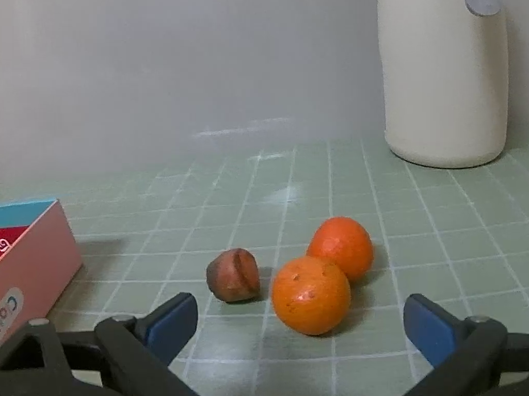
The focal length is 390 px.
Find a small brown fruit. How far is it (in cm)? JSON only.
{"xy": [233, 277], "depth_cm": 20.2}
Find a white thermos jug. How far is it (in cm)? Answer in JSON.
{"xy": [442, 26], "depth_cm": 27.4}
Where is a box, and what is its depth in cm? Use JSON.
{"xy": [20, 240], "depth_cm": 19.8}
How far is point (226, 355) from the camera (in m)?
0.182
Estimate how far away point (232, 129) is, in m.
0.472
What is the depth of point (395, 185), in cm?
32.2
